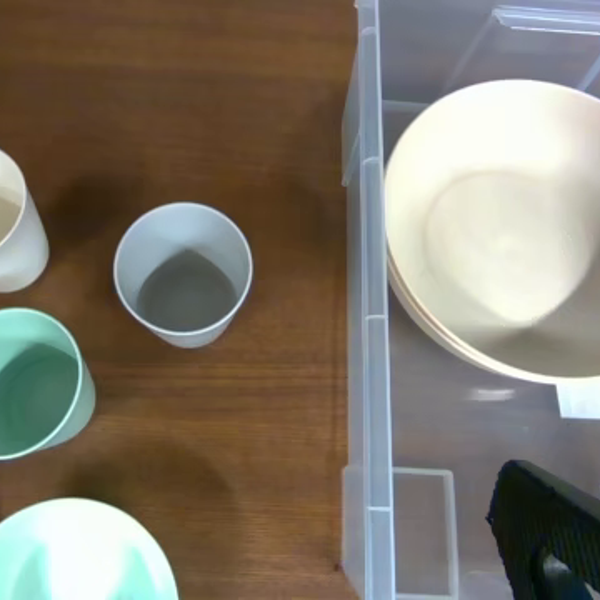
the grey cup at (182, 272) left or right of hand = left
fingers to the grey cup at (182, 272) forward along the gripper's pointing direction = 27.7 cm
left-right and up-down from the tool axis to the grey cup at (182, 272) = left 4.0 cm and down 7.6 cm
